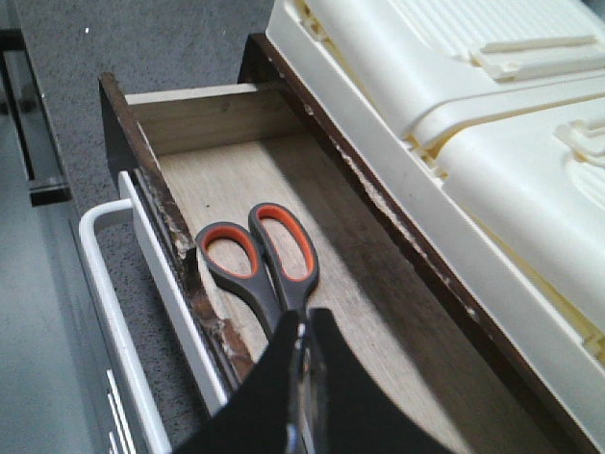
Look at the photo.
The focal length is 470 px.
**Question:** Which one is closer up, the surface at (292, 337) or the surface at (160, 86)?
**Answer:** The surface at (292, 337) sits closer.

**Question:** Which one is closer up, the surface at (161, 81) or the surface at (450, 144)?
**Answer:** The surface at (450, 144) sits closer.

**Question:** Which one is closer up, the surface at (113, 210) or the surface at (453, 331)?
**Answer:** The surface at (113, 210) sits closer.

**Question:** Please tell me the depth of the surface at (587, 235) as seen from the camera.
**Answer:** 181mm.

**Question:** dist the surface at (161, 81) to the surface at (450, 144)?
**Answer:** 384mm

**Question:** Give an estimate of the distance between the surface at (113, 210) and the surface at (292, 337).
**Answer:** My estimate is 188mm.

